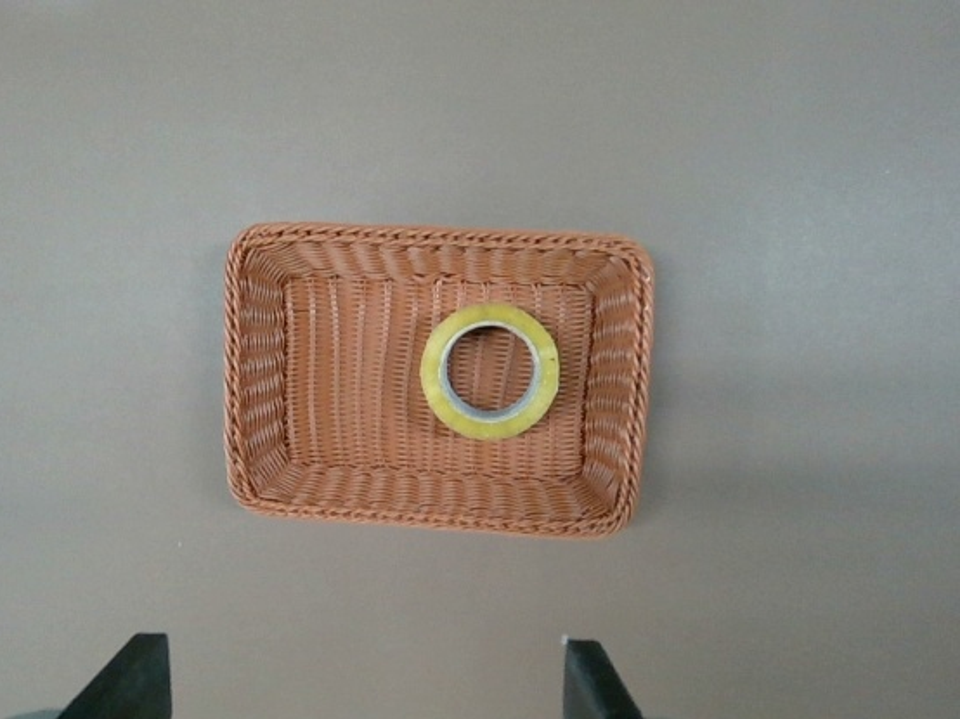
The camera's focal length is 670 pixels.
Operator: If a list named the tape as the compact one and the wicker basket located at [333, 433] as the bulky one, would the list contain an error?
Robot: No.
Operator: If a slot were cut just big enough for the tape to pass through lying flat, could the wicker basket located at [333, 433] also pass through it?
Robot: No.
